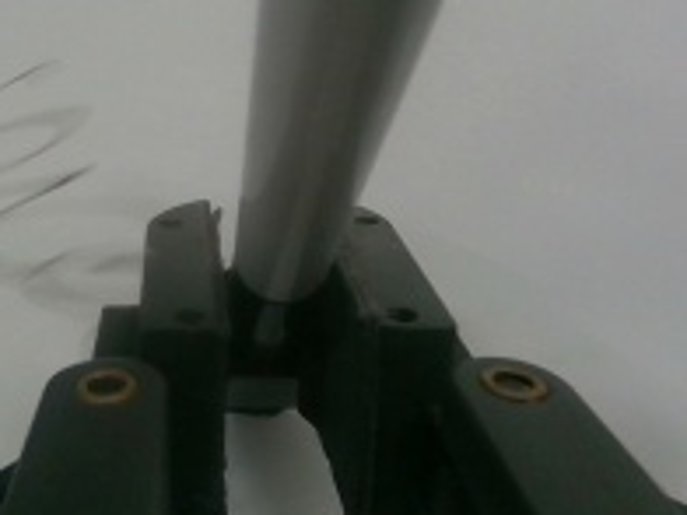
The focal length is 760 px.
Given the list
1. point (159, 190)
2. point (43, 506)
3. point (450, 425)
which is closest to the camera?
point (43, 506)

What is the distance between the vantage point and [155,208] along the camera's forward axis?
0.133 metres

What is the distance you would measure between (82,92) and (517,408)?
0.362 ft

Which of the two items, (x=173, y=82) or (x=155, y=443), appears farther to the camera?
(x=173, y=82)

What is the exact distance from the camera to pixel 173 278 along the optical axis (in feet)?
0.280

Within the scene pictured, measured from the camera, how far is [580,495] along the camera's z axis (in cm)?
6.2

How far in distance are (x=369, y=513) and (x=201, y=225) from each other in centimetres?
4.2

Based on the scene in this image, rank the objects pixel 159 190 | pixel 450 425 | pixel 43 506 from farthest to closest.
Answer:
pixel 159 190
pixel 450 425
pixel 43 506

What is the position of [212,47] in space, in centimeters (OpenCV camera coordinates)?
(-2.5, -4.1, 14.4)

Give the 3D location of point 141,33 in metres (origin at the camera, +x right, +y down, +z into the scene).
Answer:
(-0.041, -0.046, 0.149)

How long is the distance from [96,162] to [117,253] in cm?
2.0

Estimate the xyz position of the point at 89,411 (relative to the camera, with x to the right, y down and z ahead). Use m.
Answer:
(-0.023, 0.014, 0.066)

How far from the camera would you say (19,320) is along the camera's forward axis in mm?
131

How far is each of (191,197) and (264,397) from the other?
0.046m

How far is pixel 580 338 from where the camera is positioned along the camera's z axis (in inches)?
4.99

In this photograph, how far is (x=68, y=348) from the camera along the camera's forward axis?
0.417ft

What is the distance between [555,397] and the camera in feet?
0.246

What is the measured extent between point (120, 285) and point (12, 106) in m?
0.051

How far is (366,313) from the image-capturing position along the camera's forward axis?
80 millimetres

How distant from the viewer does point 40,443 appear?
0.061 meters

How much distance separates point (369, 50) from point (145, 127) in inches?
3.70

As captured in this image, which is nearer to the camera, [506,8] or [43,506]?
[43,506]

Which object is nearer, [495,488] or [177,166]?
[495,488]
